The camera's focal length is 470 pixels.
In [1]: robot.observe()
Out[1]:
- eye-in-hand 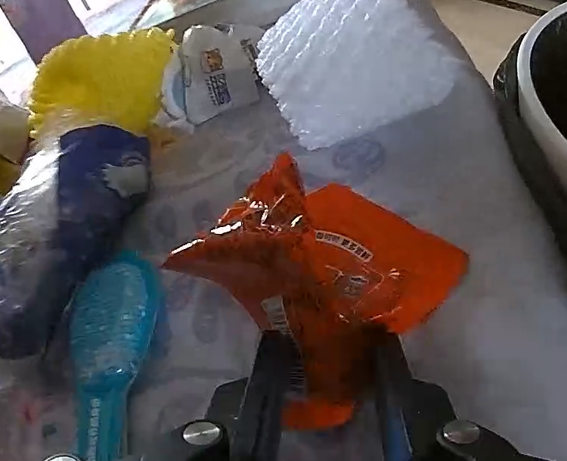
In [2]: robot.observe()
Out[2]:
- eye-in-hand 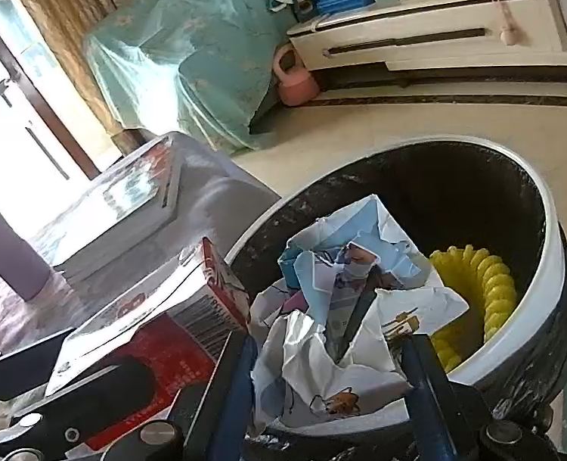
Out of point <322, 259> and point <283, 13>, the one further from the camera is point <283, 13>.
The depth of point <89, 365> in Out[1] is 0.15 m.
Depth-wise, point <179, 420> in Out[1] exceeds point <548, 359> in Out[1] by 0.03 m.
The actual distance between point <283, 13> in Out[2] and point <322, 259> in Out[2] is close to 1.87 m.
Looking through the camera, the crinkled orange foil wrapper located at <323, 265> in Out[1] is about 0.12 m away.
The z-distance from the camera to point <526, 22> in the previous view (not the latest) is 1.08 m.
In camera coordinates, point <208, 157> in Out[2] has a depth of 0.62 m.
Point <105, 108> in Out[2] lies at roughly 2.35 m from the camera.
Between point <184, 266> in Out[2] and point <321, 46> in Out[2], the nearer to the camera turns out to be point <184, 266> in Out[2].
